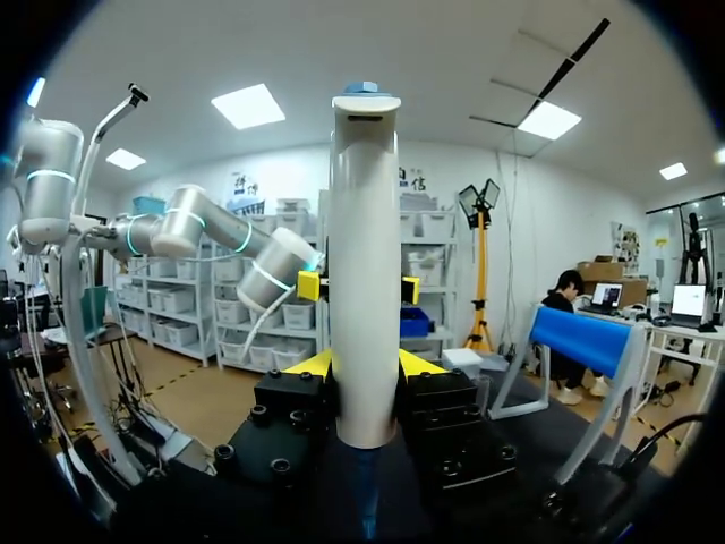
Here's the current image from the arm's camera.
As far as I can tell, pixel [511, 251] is 2.46 m from the camera.
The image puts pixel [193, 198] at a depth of 0.47 m.
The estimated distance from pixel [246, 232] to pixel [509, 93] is 2.30 m.
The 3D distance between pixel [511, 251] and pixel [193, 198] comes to 2.93 m.
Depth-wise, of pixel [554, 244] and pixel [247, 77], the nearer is pixel [247, 77].
